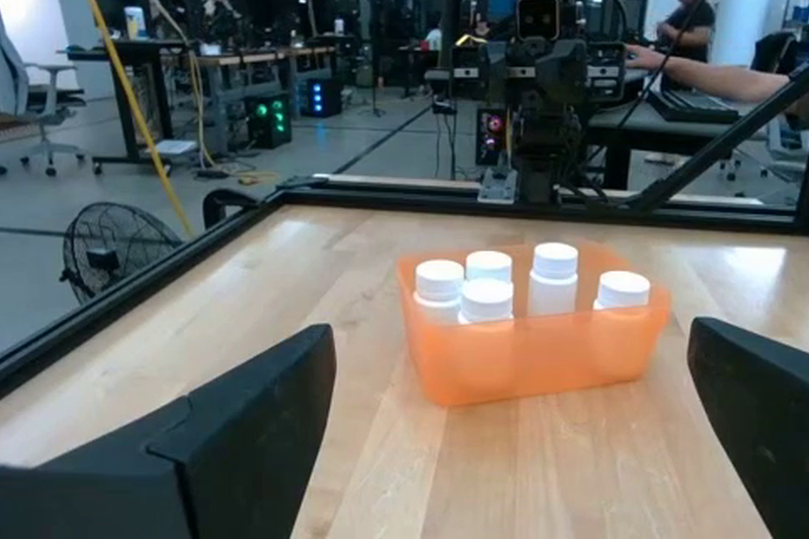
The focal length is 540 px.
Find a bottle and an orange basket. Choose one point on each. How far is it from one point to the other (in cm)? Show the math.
Bottle: at (551, 278), depth: about 43.6 cm
Orange basket: at (551, 354), depth: about 36.7 cm
Gap across the image: about 4.8 cm
Depth gap = 43.6 - 36.7 = 6.9 cm
Distance = sqrt(gap across the image^2 + depth gap^2) = sqrt(4.8^2 + 6.9^2) = 8.4 cm
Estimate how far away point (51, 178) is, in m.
3.79
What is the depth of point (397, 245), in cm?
64.2
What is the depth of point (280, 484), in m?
0.08
